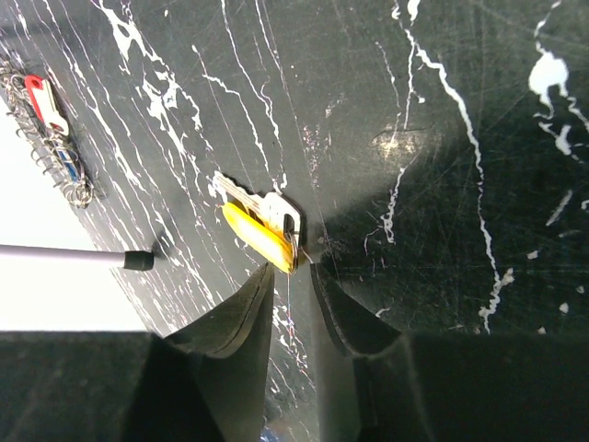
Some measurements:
How far off is the point at (569, 106) from the point at (220, 249)?
A: 18.2 cm
B: 8.5 cm
=> A
Could you estimate how far the point at (315, 188) is from the camera?
A: 12.5 cm
B: 52.1 cm
C: 25.5 cm
=> A
How far off is the point at (569, 106) from whoever took this picture?
A: 10.6 cm
B: 3.8 cm
C: 6.4 cm
=> C
Camera distance of the point at (407, 192)?
A: 9.8 cm
B: 18.3 cm
C: 34.1 cm
=> A
What's the camera depth reading for the point at (220, 249)?
A: 13.6 cm
B: 21.5 cm
=> B
